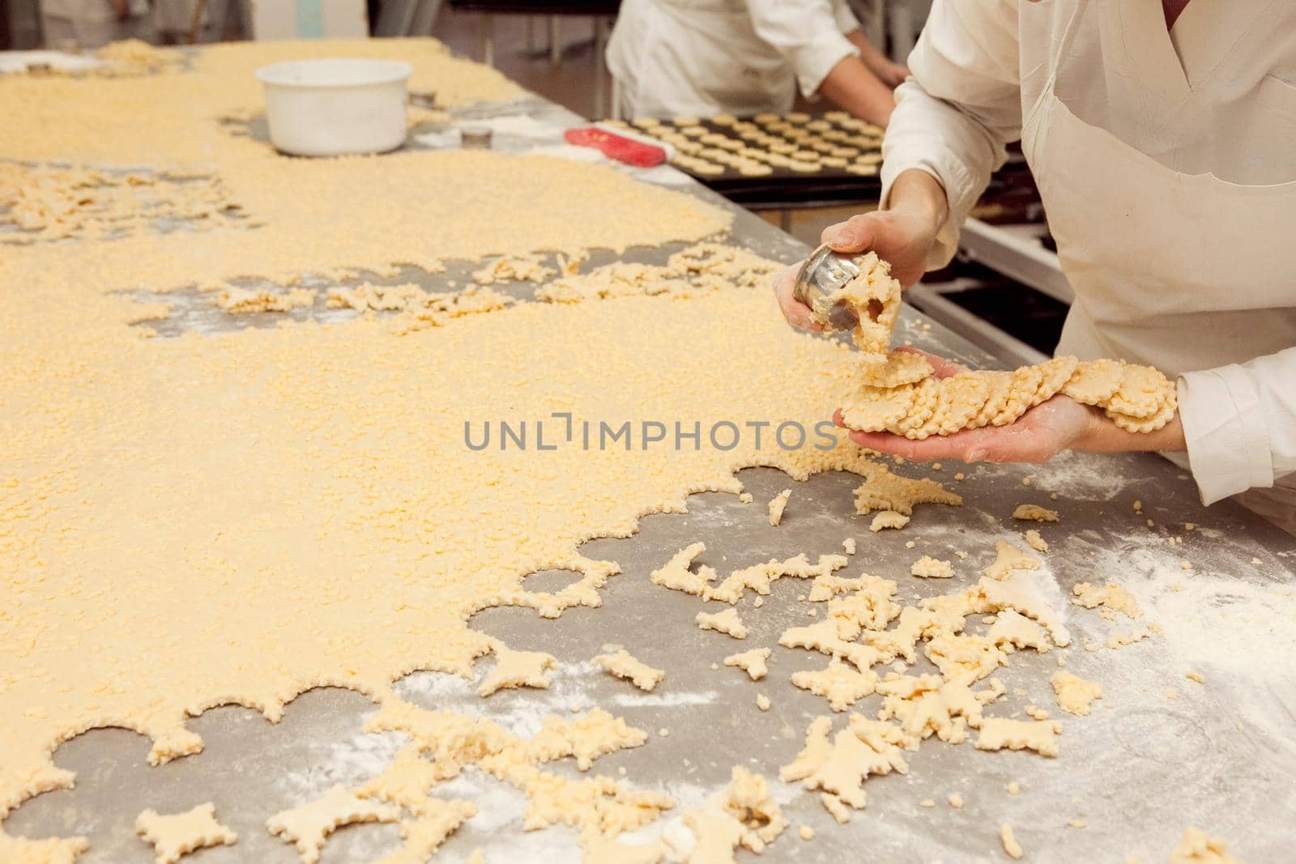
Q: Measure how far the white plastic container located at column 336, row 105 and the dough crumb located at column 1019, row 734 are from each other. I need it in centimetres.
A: 139.8 cm
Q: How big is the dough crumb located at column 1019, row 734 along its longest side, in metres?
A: 0.050 m
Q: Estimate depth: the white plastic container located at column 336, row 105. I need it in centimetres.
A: 207.5 cm
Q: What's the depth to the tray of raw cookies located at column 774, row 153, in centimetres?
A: 230.5 cm
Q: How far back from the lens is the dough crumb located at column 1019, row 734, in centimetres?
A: 102.5 cm
